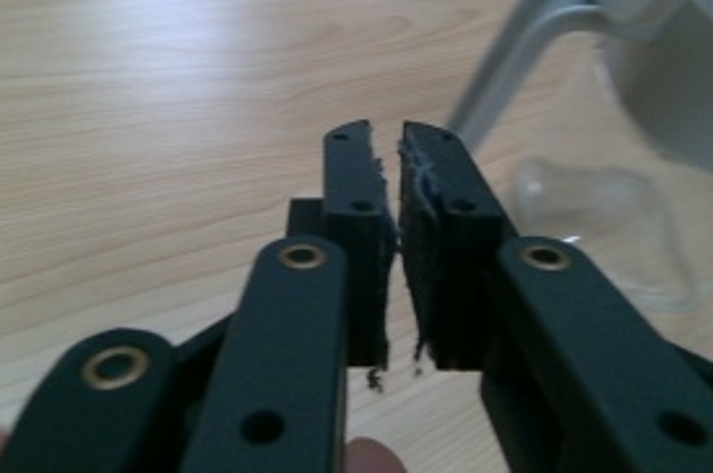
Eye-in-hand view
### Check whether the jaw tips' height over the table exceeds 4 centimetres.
Yep.

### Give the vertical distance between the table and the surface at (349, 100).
0.0 centimetres.

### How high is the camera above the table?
15.6 centimetres.

